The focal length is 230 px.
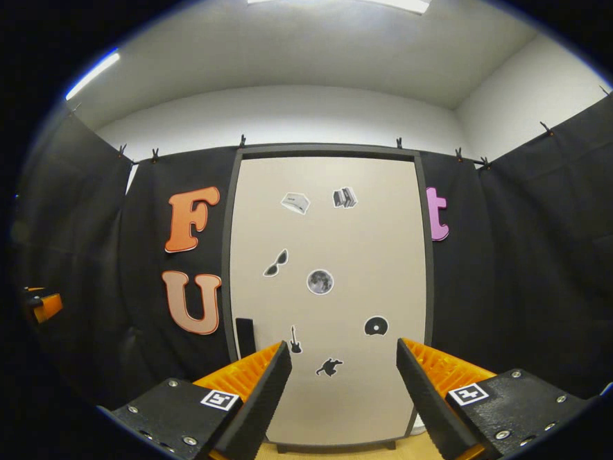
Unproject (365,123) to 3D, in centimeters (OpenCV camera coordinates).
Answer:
(42.8, -95.4, 151.3)

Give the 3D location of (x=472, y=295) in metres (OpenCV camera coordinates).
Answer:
(0.807, 0.364, 0.827)

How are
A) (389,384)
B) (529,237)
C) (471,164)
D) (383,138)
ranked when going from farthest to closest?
(383,138) > (471,164) > (529,237) > (389,384)

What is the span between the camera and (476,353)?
26.85 inches

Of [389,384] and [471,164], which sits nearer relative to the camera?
[389,384]

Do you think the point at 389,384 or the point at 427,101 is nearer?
the point at 389,384

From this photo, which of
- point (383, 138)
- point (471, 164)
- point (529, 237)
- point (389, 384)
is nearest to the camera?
point (389, 384)

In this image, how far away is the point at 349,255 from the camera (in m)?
0.381

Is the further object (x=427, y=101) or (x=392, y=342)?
(x=427, y=101)

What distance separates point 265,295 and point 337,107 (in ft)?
5.707

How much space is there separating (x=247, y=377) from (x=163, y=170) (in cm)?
128.5

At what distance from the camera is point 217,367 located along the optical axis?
775 millimetres

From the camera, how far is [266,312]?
366mm

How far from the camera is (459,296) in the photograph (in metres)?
0.843

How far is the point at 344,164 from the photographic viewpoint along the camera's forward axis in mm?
428

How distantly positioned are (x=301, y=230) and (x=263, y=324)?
0.206 m

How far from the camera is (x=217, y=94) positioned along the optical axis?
58.70 inches

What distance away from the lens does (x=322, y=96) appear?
156.2cm

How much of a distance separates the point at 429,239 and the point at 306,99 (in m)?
1.721

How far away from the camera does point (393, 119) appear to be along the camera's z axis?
1539 mm

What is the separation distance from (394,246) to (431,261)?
0.269 feet

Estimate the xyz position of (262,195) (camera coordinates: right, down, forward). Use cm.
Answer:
(-8.6, -7.6, 42.0)

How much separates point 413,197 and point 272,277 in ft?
1.044
